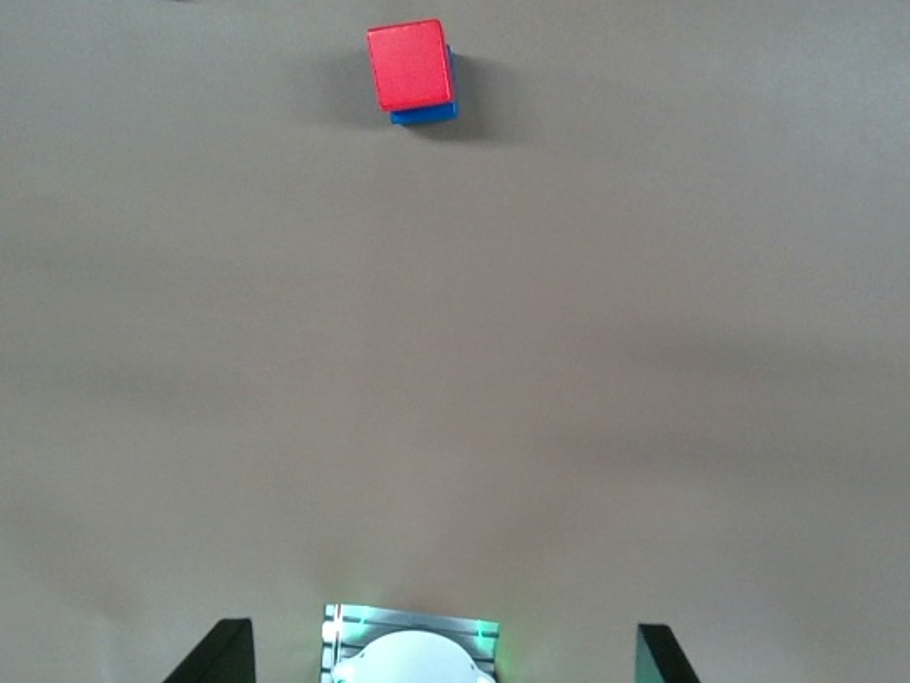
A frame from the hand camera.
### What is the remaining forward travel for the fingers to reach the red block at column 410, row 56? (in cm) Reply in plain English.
The approach-axis offset between the TCP and the red block at column 410, row 56 is 29.4 centimetres.

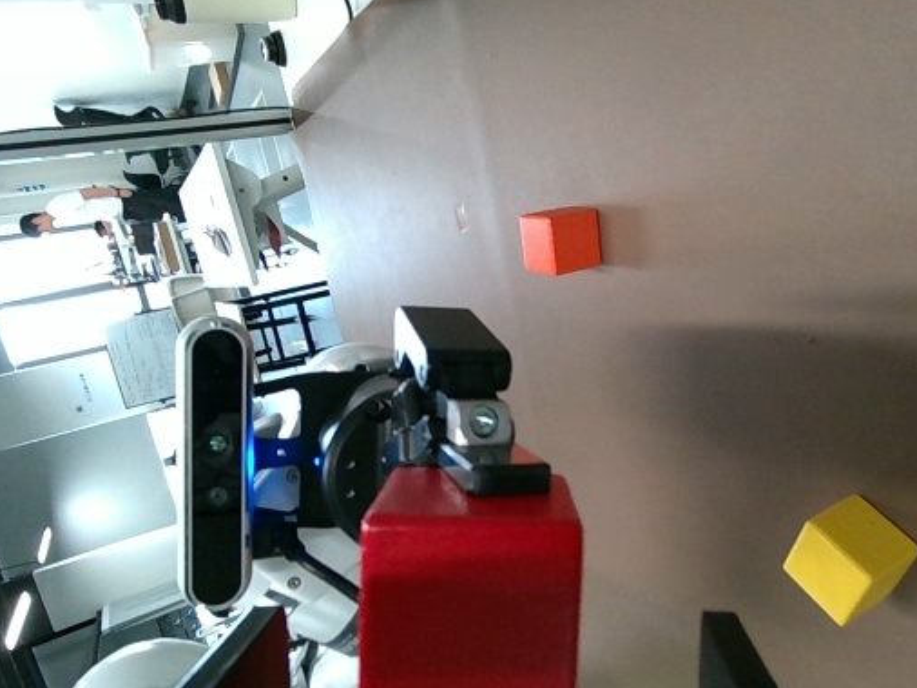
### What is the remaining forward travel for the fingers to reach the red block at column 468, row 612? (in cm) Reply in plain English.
The approach-axis offset between the TCP and the red block at column 468, row 612 is 1.3 centimetres.

